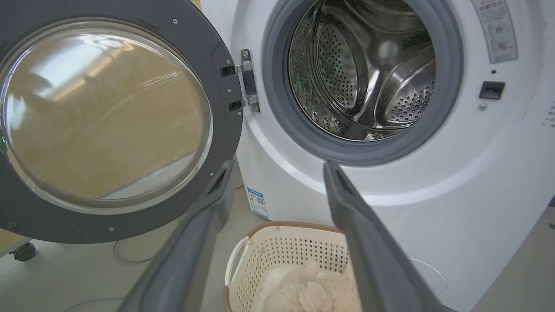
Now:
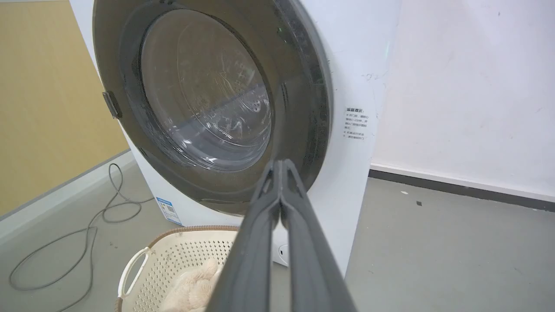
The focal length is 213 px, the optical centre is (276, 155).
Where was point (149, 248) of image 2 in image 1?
[249, 237]
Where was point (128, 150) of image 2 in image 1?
hidden
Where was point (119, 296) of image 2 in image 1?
[226, 284]
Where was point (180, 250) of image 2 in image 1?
[274, 245]
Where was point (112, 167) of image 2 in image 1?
hidden
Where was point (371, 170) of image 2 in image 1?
hidden
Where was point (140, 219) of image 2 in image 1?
hidden
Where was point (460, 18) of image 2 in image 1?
out of view
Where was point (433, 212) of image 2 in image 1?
out of view
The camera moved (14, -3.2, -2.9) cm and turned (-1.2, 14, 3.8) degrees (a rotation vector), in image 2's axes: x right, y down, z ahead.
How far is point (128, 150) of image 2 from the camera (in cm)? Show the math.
Match in image 1: hidden, so can't triangulate
Estimated depth ≈ 114.5 cm
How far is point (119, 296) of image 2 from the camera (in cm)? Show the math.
Match in image 1: (226, 284)
Lens distortion: too large to triangulate
Estimated depth ≈ 41.6 cm
